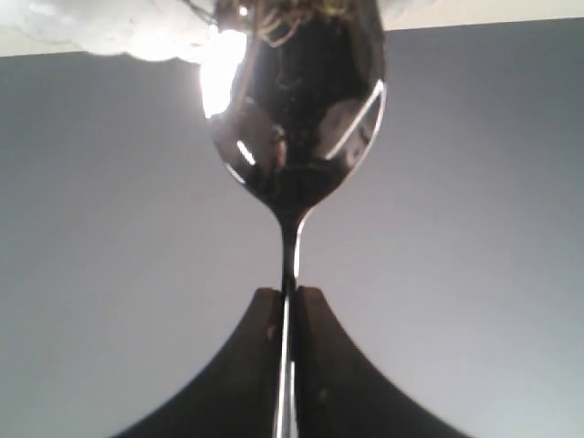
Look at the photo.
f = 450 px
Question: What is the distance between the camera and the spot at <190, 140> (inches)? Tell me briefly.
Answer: The camera is 23.0 inches from the spot at <190, 140>.

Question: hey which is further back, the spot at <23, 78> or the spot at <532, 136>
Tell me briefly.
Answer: The more distant is the spot at <532, 136>.

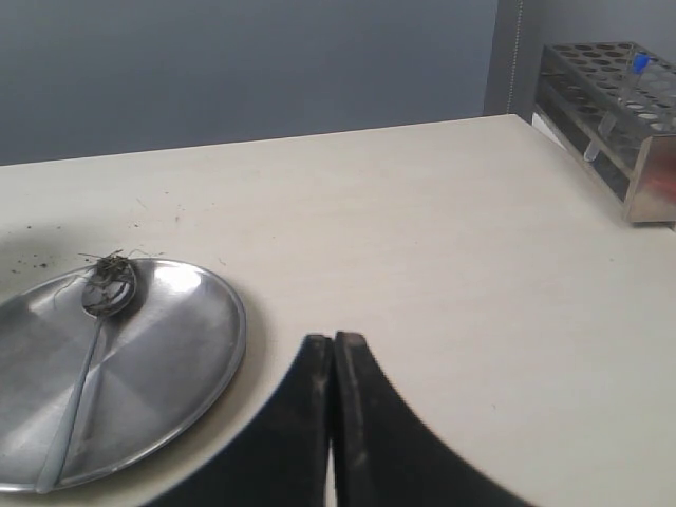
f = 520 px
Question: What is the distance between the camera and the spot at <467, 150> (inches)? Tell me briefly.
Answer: The camera is 25.0 inches from the spot at <467, 150>.

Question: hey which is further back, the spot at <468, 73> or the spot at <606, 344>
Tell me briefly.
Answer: The more distant is the spot at <468, 73>.

